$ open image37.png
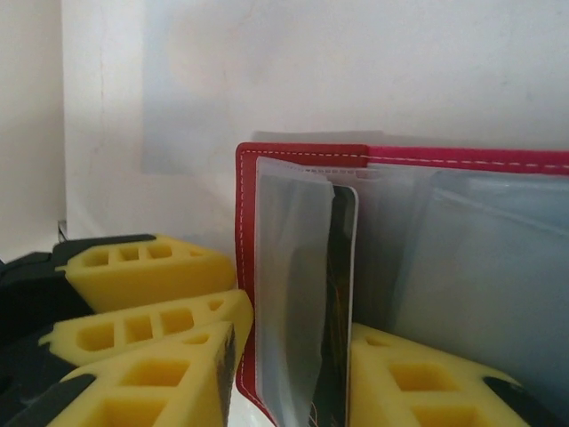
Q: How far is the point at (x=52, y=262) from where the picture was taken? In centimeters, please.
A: around 13.1 cm
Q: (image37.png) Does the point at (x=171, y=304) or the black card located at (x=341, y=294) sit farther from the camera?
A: the point at (x=171, y=304)
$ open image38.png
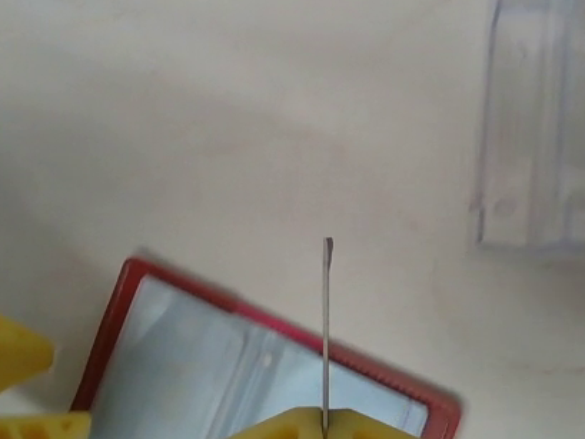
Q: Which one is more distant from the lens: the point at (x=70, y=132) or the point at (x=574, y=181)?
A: the point at (x=70, y=132)
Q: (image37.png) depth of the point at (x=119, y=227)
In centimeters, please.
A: around 28.9 cm
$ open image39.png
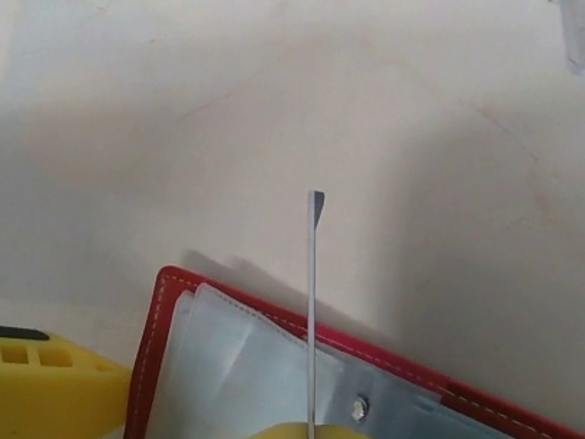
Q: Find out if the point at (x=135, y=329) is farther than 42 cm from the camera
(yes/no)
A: no
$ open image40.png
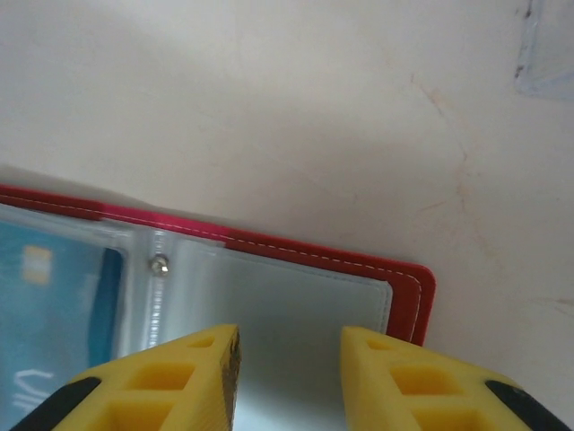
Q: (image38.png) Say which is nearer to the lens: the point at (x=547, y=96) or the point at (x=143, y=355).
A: the point at (x=547, y=96)
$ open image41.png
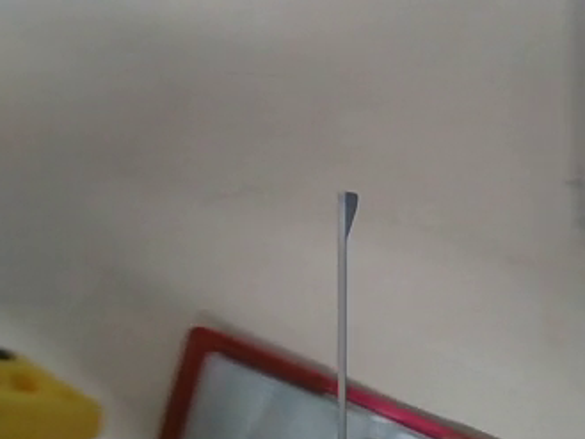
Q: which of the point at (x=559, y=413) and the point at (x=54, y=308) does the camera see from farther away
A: the point at (x=54, y=308)
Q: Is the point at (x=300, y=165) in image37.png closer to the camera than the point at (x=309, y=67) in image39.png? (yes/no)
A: yes
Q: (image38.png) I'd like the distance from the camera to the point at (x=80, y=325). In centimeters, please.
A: around 27.2 cm
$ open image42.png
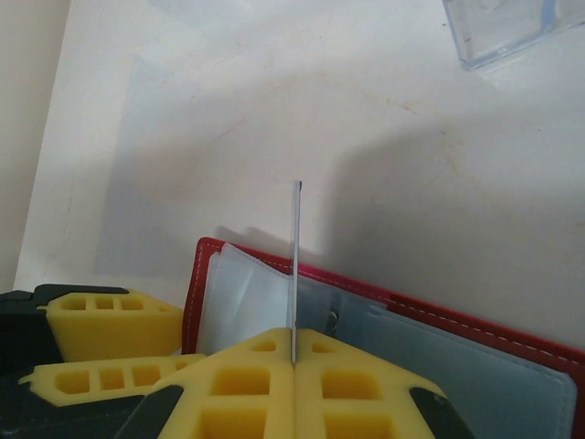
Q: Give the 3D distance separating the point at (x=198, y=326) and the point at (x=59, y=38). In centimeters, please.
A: around 63.0 cm
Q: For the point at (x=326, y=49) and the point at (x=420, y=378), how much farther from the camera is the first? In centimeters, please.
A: around 8.4 cm
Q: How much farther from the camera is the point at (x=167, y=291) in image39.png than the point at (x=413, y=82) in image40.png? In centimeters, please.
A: 9.0 cm
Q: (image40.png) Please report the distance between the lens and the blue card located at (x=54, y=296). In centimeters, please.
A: around 10.6 cm
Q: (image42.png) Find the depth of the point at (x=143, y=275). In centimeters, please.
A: around 23.6 cm
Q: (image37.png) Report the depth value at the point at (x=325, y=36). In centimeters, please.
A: around 10.5 cm
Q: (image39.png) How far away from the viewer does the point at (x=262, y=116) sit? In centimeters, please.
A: around 18.3 cm
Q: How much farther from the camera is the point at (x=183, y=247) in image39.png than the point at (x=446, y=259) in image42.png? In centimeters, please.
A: 9.1 cm
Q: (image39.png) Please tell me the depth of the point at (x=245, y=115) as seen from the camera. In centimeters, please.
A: around 18.8 cm
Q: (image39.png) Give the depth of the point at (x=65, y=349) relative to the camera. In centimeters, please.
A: around 18.4 cm
